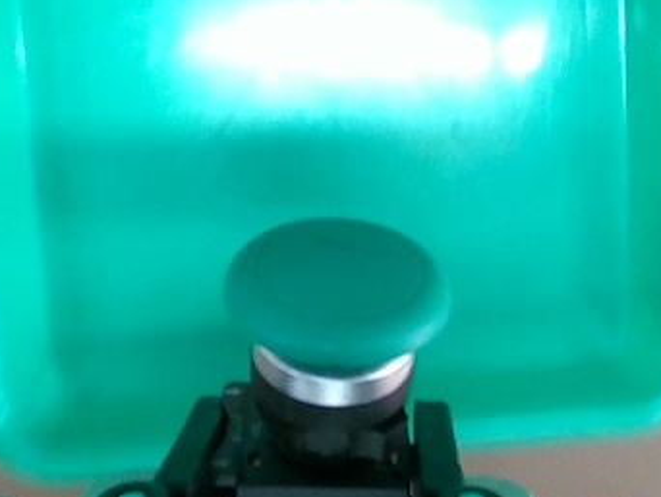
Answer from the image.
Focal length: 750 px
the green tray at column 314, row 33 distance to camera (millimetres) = 255
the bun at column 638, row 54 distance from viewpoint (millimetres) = Not found
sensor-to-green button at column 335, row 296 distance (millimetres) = 137
